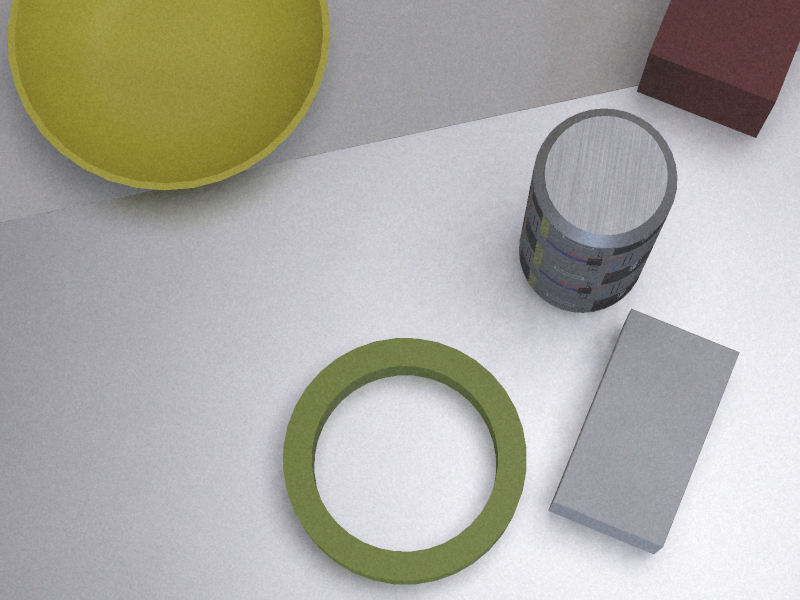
How much distance separates the camera from the block at (644, 432)? 89.5 cm
How much distance separates the camera from the can at (595, 208)? 81.3 cm
Estimate how far from the lens the spot at (30, 359) is. 94.1 cm
camera to the spot at (575, 455) distance pls 89.3 cm
What depth would a depth sensor at the camera report for the spot at (678, 356)? 90.1 cm
What's the depth of the spot at (194, 299) in this frame? 94.5 cm
I'd like the distance from the camera to the spot at (306, 410). 91.1 cm
